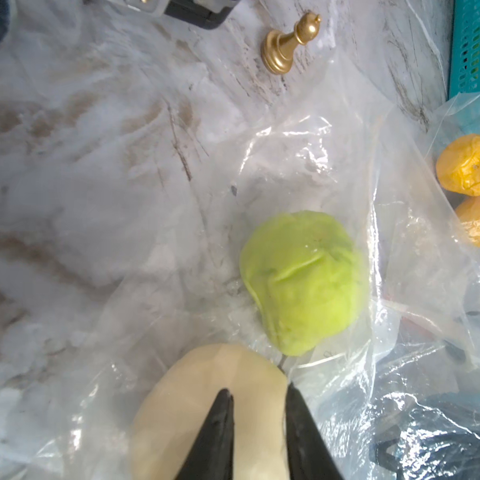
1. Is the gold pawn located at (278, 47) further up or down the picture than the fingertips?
up
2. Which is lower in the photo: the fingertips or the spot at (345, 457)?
the spot at (345, 457)
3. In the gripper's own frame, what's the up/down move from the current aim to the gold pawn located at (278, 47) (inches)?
up 4.7 in
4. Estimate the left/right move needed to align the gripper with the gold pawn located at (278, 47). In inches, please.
right 0.4 in
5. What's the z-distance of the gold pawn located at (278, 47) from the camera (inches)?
7.1 in
